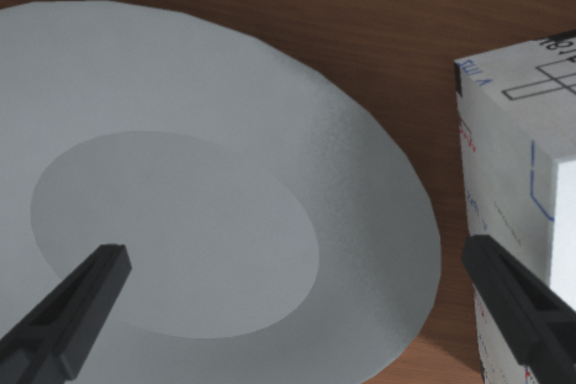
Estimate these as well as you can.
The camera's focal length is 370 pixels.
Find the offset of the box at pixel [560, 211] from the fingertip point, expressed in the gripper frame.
5.7 cm to the right, 2.2 cm up and 1.3 cm back from the fingertips.
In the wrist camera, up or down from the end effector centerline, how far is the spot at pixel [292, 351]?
That's 12.6 cm down, gripper frame.
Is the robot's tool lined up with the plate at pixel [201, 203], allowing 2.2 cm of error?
no
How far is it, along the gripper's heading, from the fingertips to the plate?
That'd be 5.8 cm.
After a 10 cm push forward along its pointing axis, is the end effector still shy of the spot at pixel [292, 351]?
no
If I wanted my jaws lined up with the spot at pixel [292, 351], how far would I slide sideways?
Maybe 0.3 cm to the left.
